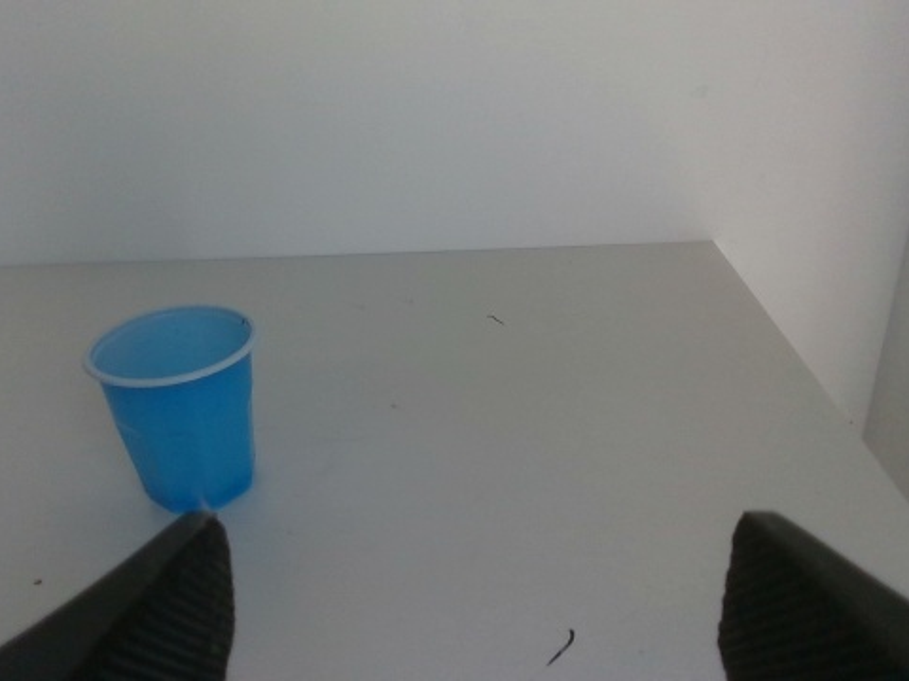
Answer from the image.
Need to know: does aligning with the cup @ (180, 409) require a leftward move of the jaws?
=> Yes
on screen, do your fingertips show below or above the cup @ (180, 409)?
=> Below
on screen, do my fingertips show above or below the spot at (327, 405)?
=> Below
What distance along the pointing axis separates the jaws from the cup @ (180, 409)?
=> 0.217 metres
